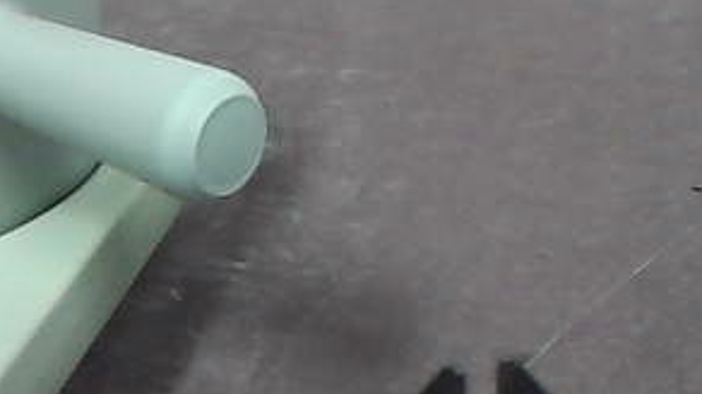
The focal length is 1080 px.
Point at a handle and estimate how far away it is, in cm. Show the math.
Pixel: (171, 121)
Endpoints: (89, 151), (121, 40)
Size in the image = sqrt((121 - 89)^2 + (151 - 40)^2) = 116 px
Physical size: about 2.8 cm
Depth = focal length * physical size / size in the image = 1080 * 2.8 / 116 = 26.1 cm
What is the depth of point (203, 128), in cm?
24.2
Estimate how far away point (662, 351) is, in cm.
36.6
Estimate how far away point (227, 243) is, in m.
0.411
